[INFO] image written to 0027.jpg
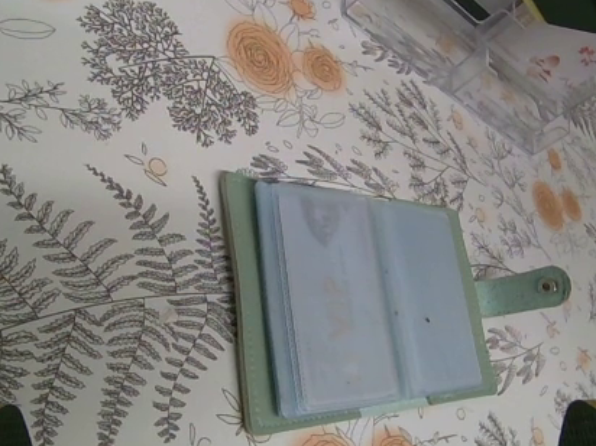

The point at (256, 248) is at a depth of 0.227 meters.
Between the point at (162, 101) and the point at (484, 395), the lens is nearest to the point at (162, 101).
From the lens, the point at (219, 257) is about 0.222 meters away.
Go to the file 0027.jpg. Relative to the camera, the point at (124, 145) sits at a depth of 0.212 meters.
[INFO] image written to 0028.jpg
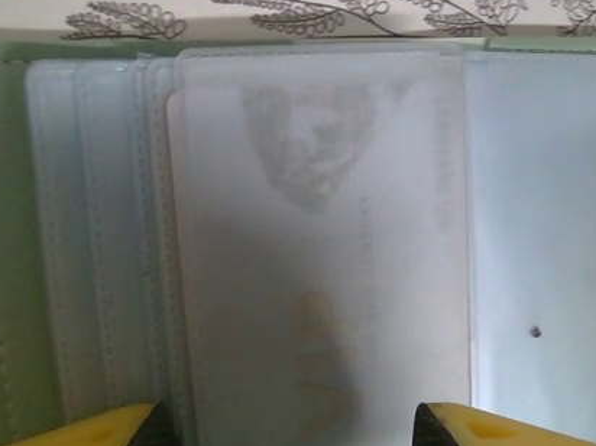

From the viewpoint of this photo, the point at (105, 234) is 0.090 meters away.
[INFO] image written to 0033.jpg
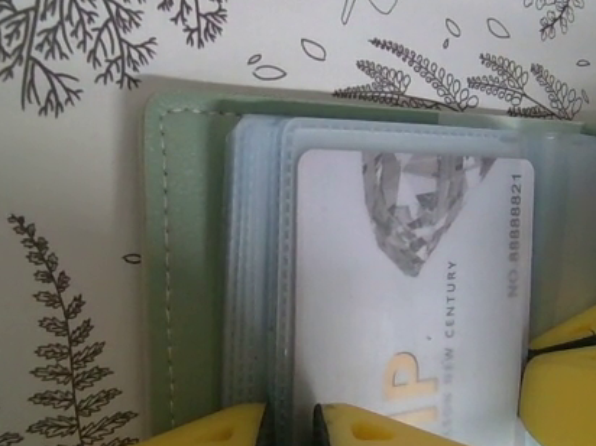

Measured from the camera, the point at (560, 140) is 0.124 meters away.
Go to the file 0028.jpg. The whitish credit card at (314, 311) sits 0.099 meters from the camera.
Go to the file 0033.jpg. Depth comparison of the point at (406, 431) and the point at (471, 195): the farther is the point at (471, 195).
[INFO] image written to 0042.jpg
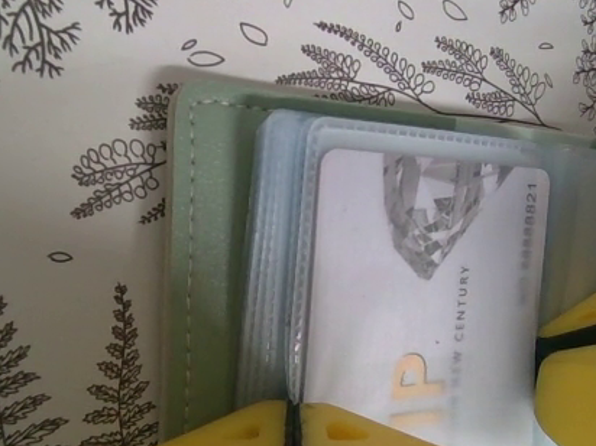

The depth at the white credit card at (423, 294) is 0.104 meters.
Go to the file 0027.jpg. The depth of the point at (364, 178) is 0.296 meters.
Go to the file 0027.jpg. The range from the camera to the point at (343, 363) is 0.232 meters.
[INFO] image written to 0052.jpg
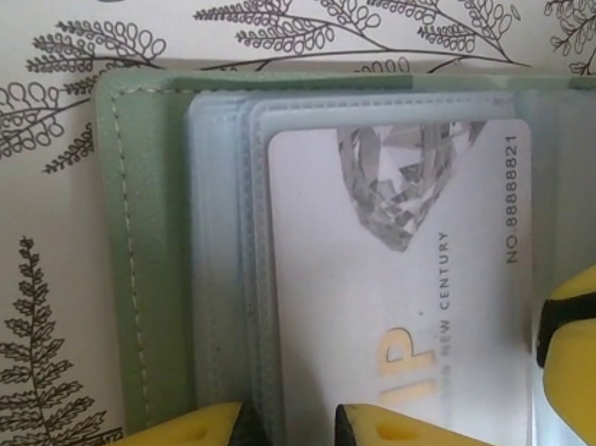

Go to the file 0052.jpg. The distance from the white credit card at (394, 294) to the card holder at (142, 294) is 0.044 meters.
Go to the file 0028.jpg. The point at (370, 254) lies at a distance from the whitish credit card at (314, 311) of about 0.015 meters.
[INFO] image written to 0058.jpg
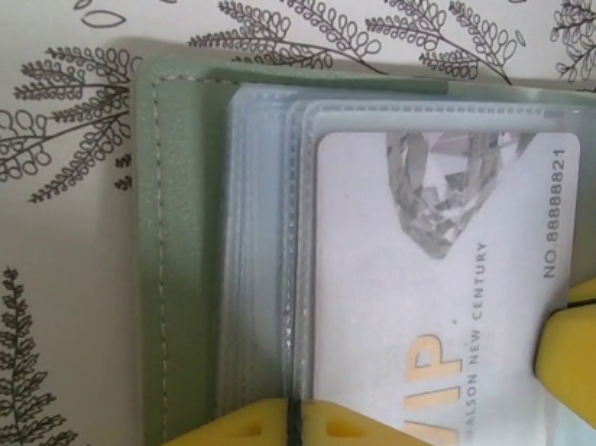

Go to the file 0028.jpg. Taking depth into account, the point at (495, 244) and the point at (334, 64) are 0.052 meters apart.
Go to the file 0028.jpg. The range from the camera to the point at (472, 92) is 0.113 meters.
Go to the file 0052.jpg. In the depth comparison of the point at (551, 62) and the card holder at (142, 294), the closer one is the card holder at (142, 294).
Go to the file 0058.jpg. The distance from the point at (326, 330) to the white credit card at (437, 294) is 0.022 meters.
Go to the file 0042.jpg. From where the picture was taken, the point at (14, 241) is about 0.080 meters away.
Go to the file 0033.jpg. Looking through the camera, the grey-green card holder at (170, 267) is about 0.091 meters away.
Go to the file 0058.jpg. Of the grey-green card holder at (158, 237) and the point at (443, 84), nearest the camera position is the grey-green card holder at (158, 237).
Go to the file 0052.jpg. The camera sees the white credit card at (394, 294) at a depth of 0.102 meters.
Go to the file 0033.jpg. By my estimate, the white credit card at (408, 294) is 0.103 meters from the camera.
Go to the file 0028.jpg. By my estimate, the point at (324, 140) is 0.096 meters from the camera.
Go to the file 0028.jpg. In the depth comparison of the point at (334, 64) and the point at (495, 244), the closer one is the point at (334, 64).
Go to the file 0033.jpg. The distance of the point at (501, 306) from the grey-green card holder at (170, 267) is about 0.066 meters.
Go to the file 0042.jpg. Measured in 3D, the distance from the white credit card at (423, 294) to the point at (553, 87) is 0.067 meters.
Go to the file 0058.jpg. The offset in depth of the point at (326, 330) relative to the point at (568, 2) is -0.033 meters.
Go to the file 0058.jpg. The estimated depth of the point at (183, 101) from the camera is 0.088 meters.
